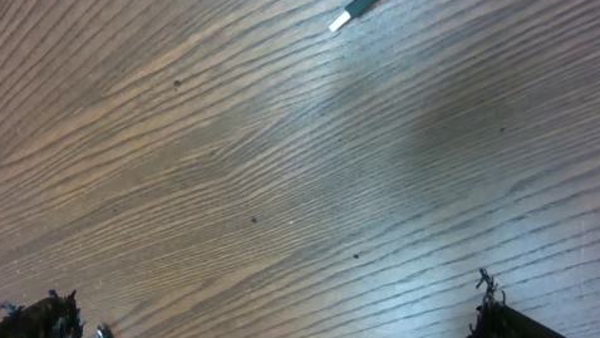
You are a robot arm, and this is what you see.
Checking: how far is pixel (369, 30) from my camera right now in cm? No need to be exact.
23 cm.
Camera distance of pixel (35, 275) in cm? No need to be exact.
37 cm.
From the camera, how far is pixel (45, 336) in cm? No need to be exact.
8 cm.
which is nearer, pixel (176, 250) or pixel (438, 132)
Pixel (438, 132).
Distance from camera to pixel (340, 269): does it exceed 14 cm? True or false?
True.
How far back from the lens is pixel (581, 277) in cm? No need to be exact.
25 cm.
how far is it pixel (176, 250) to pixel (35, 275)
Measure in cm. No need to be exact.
17 cm.
